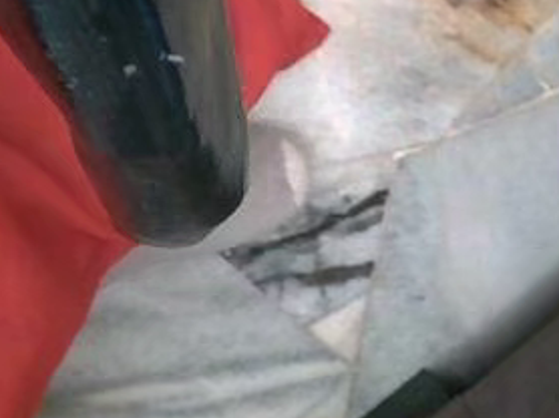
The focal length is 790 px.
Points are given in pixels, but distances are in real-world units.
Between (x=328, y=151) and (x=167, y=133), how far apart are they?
663 mm

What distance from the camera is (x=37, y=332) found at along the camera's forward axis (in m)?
0.427

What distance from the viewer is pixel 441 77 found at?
2.367 ft

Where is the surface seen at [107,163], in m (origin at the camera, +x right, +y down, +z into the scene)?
(-0.016, -0.004, 0.076)

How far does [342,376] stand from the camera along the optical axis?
0.848 m

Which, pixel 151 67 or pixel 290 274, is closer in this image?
pixel 151 67

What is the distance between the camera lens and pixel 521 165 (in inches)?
30.69

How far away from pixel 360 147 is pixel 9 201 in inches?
14.86

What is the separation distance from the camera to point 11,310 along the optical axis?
411 millimetres

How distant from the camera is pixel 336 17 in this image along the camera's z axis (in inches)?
26.76

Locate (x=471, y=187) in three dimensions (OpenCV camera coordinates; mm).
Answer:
(193, -21, 780)

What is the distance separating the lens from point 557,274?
0.849 m

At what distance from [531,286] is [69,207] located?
0.544 metres

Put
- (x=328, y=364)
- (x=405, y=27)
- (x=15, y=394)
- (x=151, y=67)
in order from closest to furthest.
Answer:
(x=151, y=67) < (x=15, y=394) < (x=405, y=27) < (x=328, y=364)

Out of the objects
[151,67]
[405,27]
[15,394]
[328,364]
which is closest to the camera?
[151,67]

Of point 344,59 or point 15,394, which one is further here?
point 344,59

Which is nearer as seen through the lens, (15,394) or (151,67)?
(151,67)

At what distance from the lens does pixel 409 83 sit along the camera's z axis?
71.8 centimetres

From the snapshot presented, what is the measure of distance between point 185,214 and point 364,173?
0.667 metres

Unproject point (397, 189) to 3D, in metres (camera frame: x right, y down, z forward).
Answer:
(0.115, -0.018, 0.764)

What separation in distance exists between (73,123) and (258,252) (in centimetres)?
69.5

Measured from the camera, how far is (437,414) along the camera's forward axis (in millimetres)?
781

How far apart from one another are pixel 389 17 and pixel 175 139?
64.5 cm
